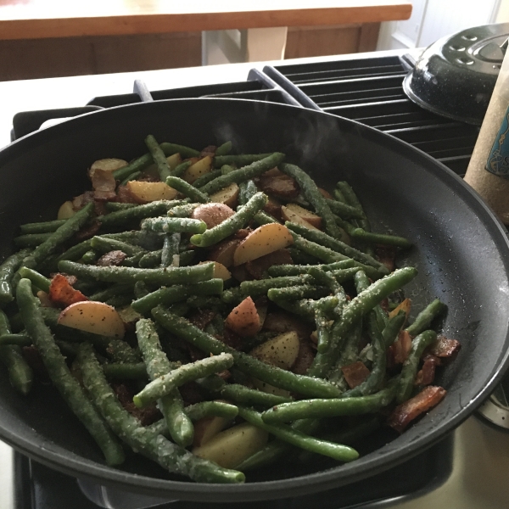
(1) I need to know which is nearer the camera, the black burner grate near (x=377, y=104) or the green bean near (x=243, y=359).
Solution: The green bean, by the look of it.
(2) The bacon piece near (x=415, y=407) — depth in millimetres? No need to be exact.
Solution: Somewhere near 407 millimetres.
(3) Compute the norm of the vector from the bacon piece near (x=415, y=407) to the black burner grate near (x=377, y=104). Give it in millimetres. No need to be exact.
Solution: Somewhere around 337 millimetres.
(4) How far apart are the point at (x=37, y=251) and the green bean near (x=243, y=359) in real space, point to point in millimetres? No need to be exact.
Solution: I get 157 millimetres.
(5) What's the distance to the point at (x=37, y=251) from the camera position in millimetres? No need to be exact.
Solution: Roughly 493 millimetres.
(6) Find the distance between the sliced potato near (x=233, y=445) and the camera. Give it in millimetres. No need to be exact.
Solution: Approximately 400 millimetres.
(7) Estimate the distance that separates the point at (x=334, y=279) and the sliced potato near (x=233, y=445). Give it in millimetres. No need to be exact.
Solution: Looks like 127 millimetres.
